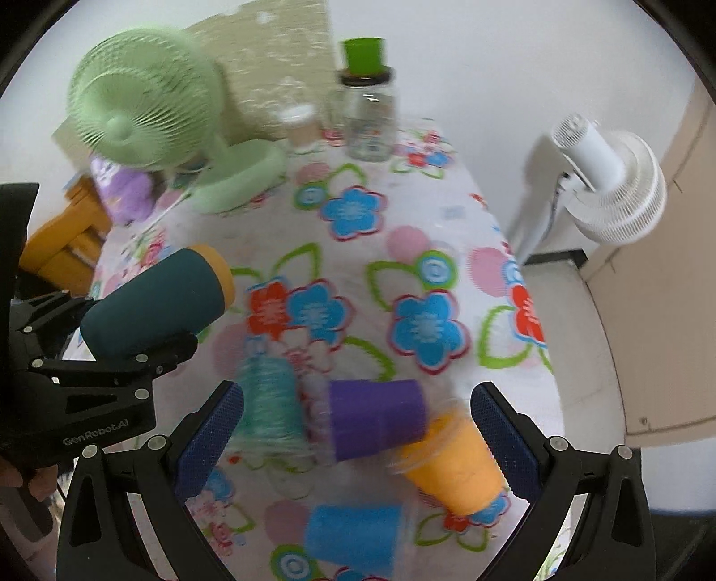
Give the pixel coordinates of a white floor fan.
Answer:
[608, 178]

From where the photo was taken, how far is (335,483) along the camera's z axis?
21.1 centimetres

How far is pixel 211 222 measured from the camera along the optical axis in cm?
36.0

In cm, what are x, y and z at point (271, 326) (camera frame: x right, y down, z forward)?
(-8.8, 2.1, 28.1)

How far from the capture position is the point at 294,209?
34.5cm

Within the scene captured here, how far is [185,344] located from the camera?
14.1cm

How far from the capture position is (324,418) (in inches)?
6.56

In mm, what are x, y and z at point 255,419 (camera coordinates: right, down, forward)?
(-73, 84, 180)

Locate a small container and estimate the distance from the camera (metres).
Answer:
(300, 125), 0.349 metres

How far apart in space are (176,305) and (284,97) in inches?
16.59

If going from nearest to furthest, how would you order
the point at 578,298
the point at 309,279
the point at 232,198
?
the point at 309,279
the point at 232,198
the point at 578,298

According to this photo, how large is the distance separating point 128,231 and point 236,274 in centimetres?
34.3

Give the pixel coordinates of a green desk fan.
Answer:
(148, 111)

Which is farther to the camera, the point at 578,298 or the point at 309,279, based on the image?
the point at 578,298

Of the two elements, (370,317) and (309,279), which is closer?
(370,317)

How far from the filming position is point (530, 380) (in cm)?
22.6

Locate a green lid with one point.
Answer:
(364,57)

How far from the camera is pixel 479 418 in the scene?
0.331 feet

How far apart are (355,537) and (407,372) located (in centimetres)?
15.3

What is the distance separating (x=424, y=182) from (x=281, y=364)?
29.4 cm

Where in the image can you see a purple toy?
(125, 183)

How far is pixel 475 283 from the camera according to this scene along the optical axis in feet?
0.902
